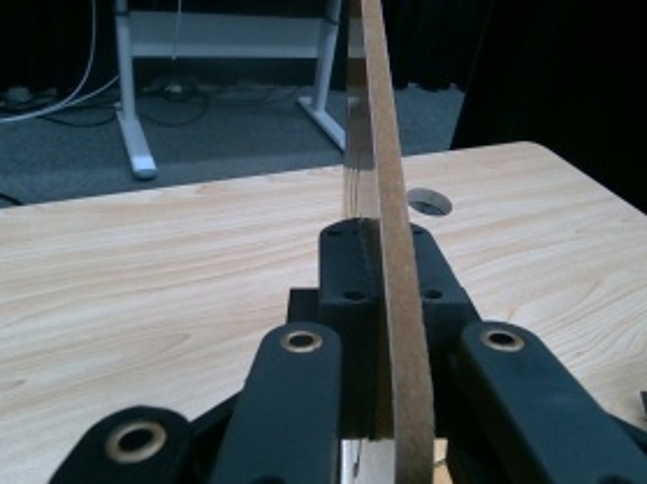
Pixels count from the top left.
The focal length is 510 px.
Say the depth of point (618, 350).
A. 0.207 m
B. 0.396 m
B
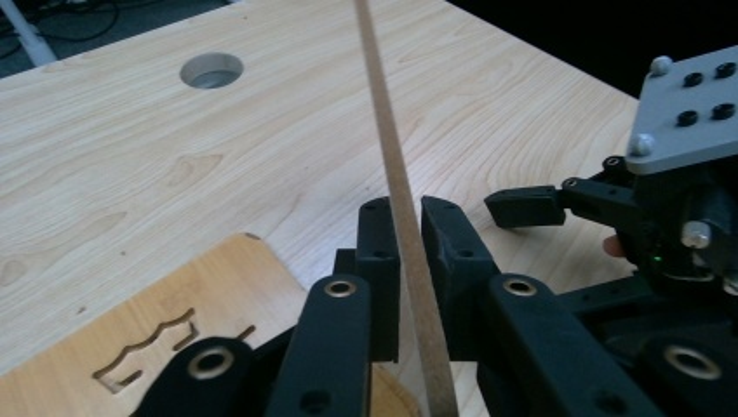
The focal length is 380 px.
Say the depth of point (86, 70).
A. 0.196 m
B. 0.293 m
B
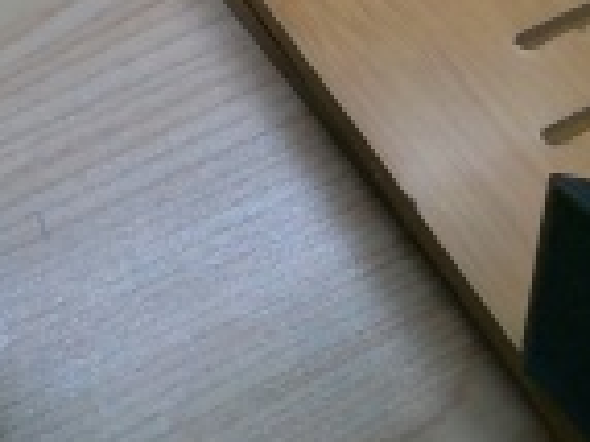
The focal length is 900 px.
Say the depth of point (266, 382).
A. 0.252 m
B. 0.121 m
B
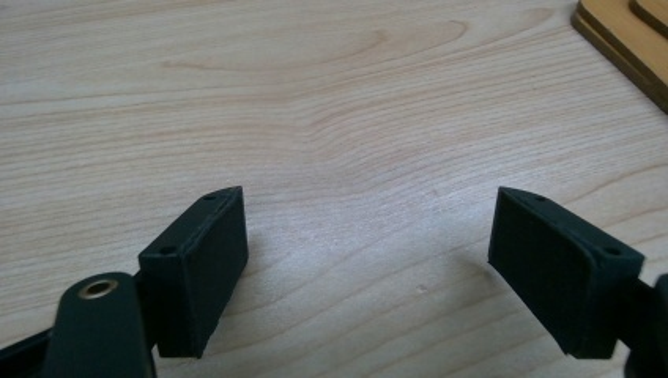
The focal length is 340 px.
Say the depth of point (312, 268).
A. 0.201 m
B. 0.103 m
B
